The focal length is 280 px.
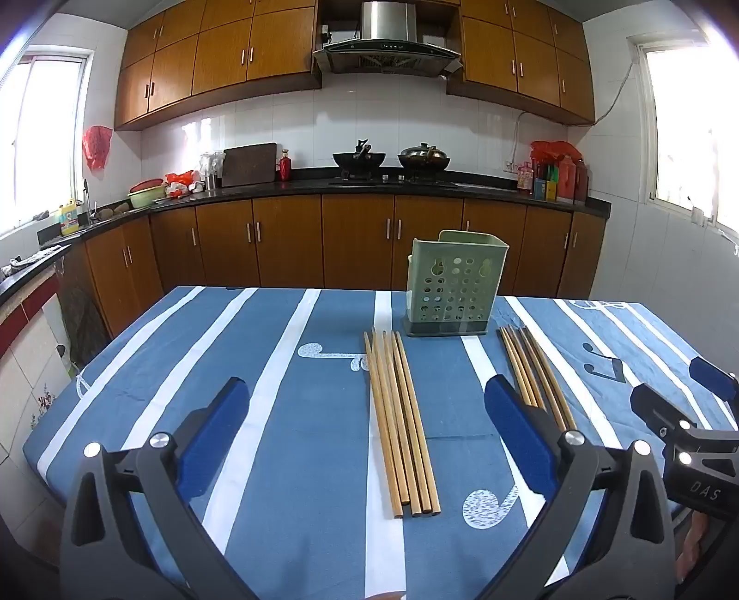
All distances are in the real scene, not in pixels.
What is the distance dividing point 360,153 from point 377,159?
0.449 feet

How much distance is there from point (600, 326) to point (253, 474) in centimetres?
63.2

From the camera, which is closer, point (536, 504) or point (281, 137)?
point (536, 504)

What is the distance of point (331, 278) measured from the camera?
1.61 m

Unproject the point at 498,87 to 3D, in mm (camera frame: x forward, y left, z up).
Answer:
(1271, -819, 1350)

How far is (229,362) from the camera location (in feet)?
1.12

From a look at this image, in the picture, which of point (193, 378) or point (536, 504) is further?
point (193, 378)

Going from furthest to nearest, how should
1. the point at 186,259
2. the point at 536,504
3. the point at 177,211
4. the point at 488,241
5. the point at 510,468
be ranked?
1. the point at 186,259
2. the point at 177,211
3. the point at 488,241
4. the point at 510,468
5. the point at 536,504

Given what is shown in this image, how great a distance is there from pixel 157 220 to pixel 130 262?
1.085 ft

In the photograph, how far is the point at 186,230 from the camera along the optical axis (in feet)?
4.68

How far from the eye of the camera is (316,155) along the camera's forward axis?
5.896 feet

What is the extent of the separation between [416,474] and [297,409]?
141mm

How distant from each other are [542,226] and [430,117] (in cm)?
108.0

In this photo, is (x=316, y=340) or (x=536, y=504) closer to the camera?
(x=536, y=504)

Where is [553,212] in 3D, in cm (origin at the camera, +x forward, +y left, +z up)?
(143.3, -115.2, 55.2)

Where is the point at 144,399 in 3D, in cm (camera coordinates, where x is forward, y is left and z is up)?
(25.7, 28.0, -12.2)

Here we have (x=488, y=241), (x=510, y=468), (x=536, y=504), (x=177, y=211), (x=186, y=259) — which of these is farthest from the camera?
(x=186, y=259)

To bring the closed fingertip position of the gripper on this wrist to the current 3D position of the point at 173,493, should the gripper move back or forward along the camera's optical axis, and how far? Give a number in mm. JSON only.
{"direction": "back", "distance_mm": 89}

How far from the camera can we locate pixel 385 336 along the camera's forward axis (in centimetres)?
40.7

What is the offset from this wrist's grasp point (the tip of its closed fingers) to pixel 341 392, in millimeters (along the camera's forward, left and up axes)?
(178, 31, -68)

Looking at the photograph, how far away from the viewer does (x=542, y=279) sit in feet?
5.36

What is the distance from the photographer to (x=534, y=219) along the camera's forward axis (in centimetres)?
145.9

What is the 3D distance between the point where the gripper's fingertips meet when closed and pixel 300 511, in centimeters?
15.1

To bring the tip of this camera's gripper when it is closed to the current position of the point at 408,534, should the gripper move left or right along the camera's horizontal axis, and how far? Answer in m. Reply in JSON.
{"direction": "right", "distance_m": 0.031}

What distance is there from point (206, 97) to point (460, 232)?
1989mm

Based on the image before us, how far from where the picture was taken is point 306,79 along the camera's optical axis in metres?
1.35

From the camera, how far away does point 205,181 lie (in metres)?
1.73
